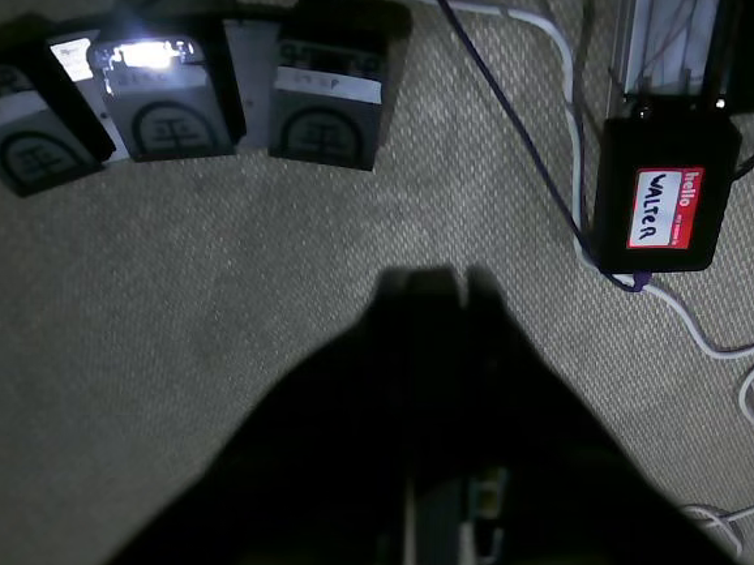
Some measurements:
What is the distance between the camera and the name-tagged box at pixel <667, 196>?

21 inches

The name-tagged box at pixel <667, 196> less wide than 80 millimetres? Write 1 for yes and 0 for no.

0

